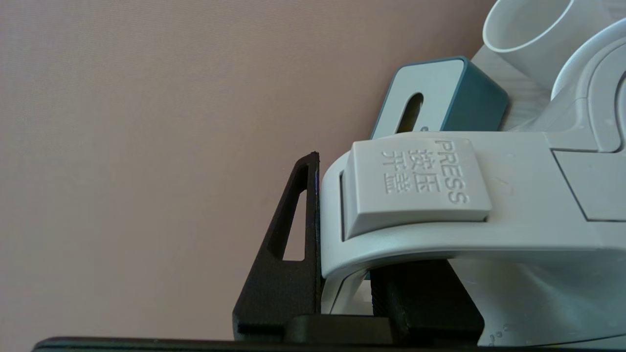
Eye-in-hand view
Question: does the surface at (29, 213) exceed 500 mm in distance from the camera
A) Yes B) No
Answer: B

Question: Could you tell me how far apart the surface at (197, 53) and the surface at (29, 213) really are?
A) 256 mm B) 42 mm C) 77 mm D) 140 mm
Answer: A

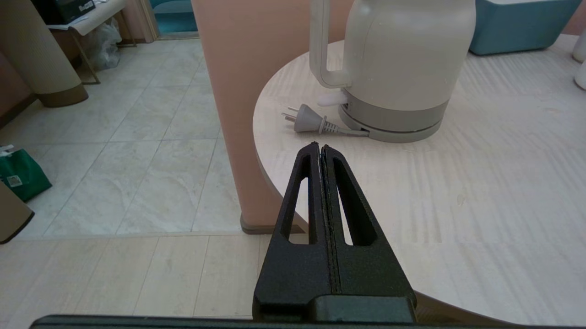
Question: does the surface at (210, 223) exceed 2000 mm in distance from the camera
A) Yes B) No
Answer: B

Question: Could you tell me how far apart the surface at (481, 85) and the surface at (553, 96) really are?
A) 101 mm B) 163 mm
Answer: A

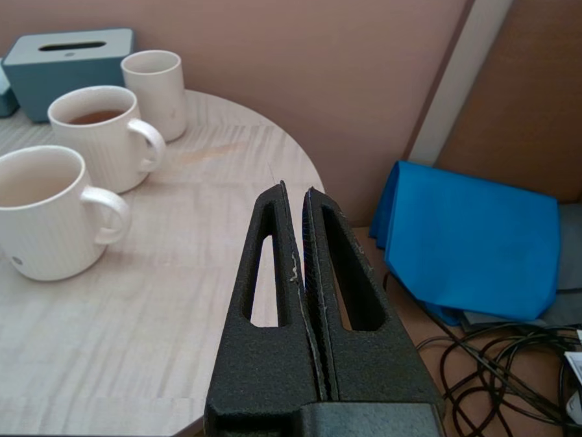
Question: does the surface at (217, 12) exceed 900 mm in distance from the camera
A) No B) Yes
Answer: A

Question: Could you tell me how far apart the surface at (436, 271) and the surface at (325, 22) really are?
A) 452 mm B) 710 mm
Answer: A

